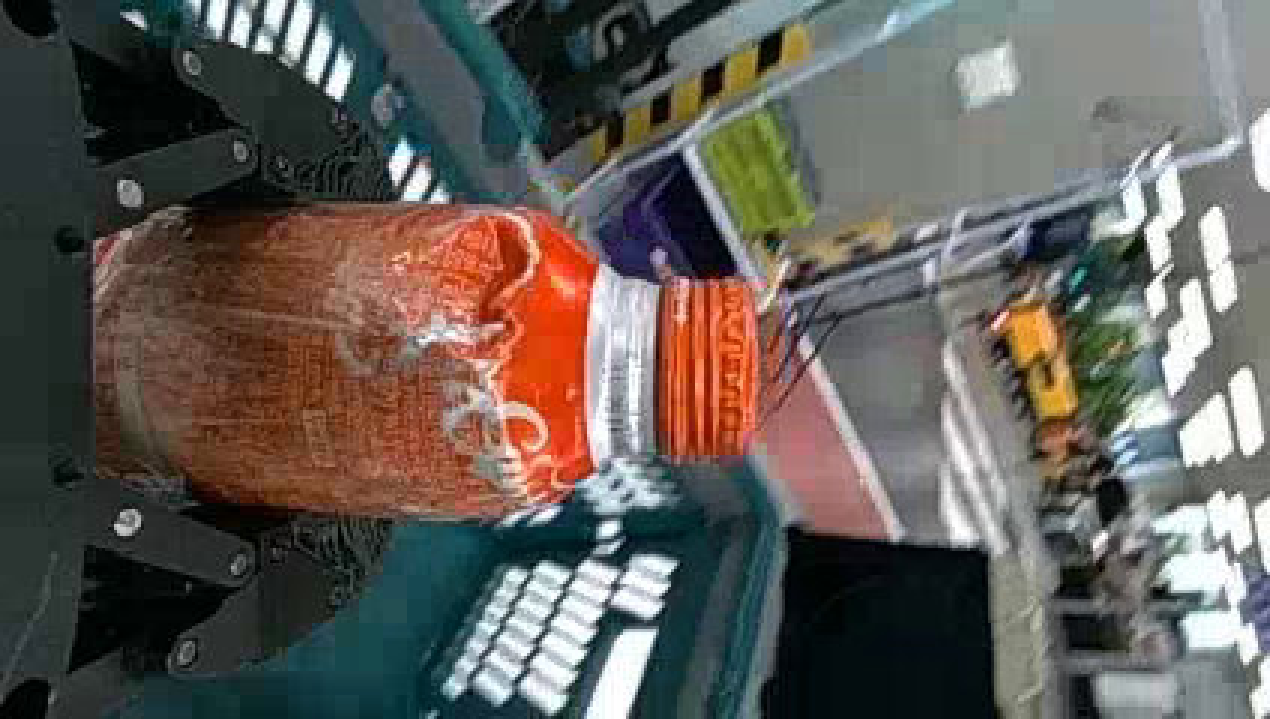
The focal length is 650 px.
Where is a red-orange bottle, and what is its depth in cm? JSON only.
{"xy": [384, 360], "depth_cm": 12.5}
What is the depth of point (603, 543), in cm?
45.0
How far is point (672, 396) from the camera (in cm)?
13.7
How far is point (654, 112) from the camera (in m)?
2.06
